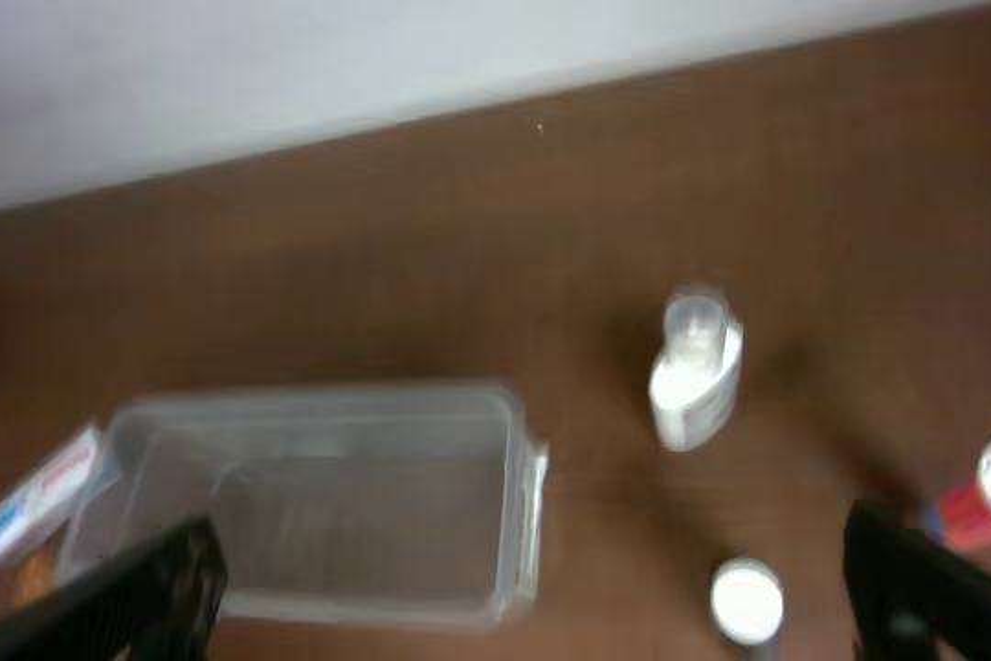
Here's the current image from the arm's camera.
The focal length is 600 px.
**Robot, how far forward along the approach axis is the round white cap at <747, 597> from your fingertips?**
Roughly 11.3 cm

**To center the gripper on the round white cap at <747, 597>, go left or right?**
Right

